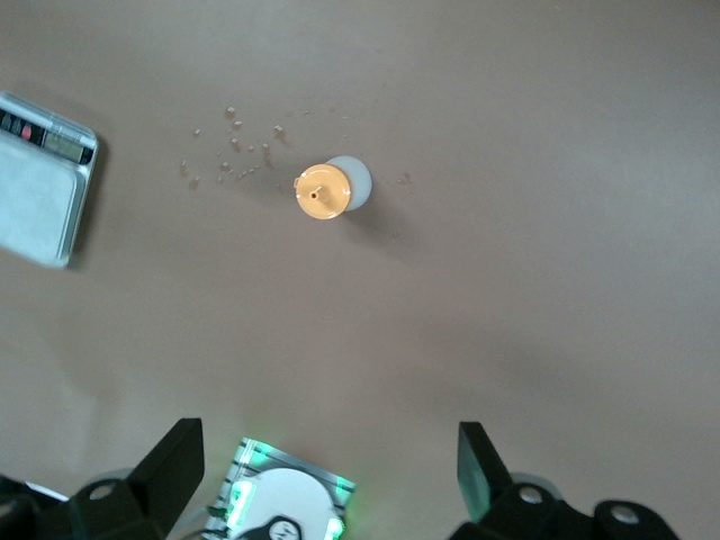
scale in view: yes
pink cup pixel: not found
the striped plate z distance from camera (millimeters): not found
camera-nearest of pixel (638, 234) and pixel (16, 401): pixel (638, 234)
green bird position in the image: not in the image
